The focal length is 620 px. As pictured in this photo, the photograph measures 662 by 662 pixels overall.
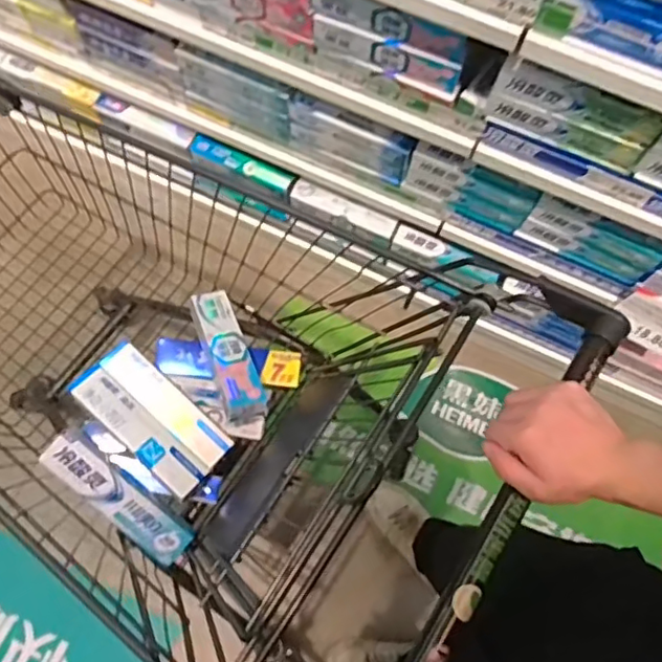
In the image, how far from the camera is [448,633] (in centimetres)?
47.6

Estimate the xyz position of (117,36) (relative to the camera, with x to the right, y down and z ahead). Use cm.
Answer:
(-40.3, -55.7, 117.7)

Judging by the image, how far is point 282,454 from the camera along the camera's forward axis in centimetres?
96.5

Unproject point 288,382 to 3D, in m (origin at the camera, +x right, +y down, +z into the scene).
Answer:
(-0.069, 0.085, 1.017)

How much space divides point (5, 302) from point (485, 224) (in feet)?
2.82

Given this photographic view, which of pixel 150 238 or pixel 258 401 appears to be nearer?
pixel 258 401

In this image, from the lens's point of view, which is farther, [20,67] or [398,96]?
[20,67]

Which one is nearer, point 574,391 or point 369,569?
point 574,391

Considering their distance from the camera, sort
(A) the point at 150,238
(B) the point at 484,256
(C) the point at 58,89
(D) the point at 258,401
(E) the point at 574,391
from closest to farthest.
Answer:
1. (E) the point at 574,391
2. (D) the point at 258,401
3. (A) the point at 150,238
4. (B) the point at 484,256
5. (C) the point at 58,89

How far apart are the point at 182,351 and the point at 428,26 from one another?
0.61 m

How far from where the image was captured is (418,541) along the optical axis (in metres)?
1.28

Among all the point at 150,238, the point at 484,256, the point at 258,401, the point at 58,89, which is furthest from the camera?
the point at 58,89

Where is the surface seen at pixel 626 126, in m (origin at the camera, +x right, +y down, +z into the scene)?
(0.400, -0.277, 0.841)

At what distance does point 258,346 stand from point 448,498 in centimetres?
63.8

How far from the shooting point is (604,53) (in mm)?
759

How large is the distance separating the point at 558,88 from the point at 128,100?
35.97 inches

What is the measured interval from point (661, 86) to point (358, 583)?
1089 mm

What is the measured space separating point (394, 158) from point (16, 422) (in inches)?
30.29

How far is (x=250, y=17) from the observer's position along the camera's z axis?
0.97 metres

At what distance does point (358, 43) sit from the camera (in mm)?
926

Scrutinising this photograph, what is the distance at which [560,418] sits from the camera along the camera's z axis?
0.49 m

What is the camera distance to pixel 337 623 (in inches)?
52.14

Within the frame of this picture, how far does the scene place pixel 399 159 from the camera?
44.11 inches
